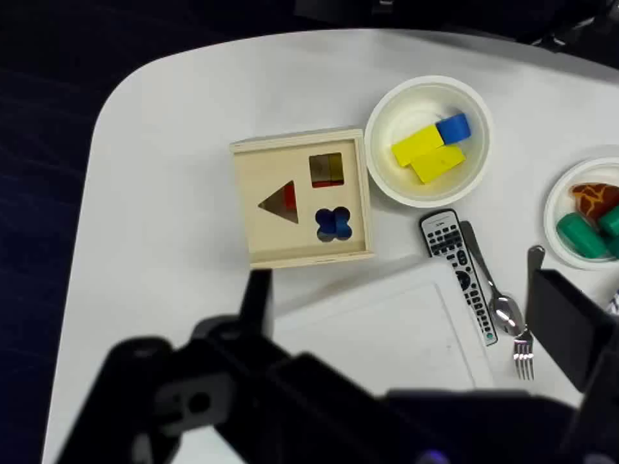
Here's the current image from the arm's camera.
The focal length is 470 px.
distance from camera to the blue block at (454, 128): 23.2 inches
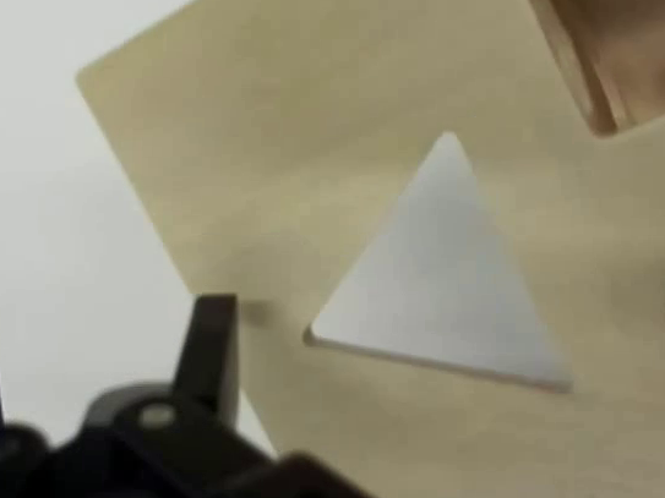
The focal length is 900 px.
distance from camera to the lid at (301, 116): 6.5 inches
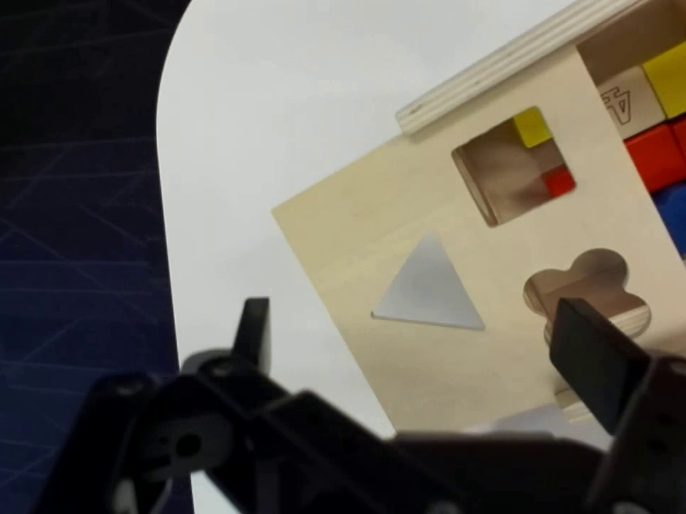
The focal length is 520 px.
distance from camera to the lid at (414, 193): 8.6 inches
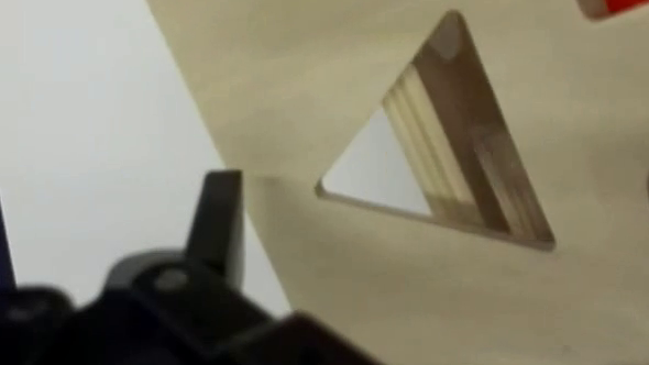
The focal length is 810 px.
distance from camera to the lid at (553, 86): 6.1 inches
